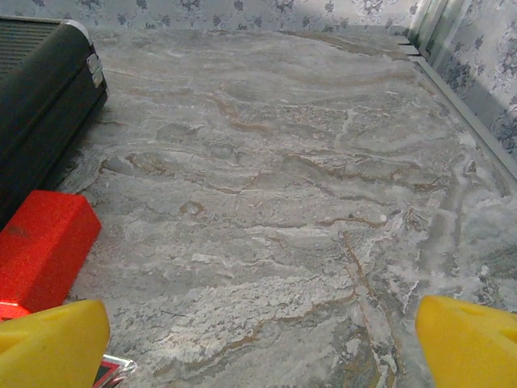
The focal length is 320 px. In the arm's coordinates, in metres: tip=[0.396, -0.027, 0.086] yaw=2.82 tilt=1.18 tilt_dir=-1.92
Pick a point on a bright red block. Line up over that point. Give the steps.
Bright red block: pixel (40, 243)
Going straight down, the gripper lands at: (255, 372)
Offset right in the image ≈ -0.102 m
Offset up in the image ≈ 0.047 m
Image right, in the arm's axes = (cos(yaw), sin(yaw)) = (cos(2.82), sin(2.82)) = (-0.949, 0.316)
Image up, in the arm's axes = (-sin(yaw), cos(yaw)) = (-0.316, -0.949)
Move = offset right × image right + offset up × image up = -0.102 × (-0.949, 0.316) + 0.047 × (-0.316, -0.949) = (0.082, -0.077) m
Goal = tip + move = (0.396, -0.027) + (0.082, -0.077) = (0.478, -0.104) m
Distance to move = √(0.082² + (-0.077)²) = 0.112 m
Lined up before the move (within 0.02 m)? 0.112 ≥ 0.02, so no
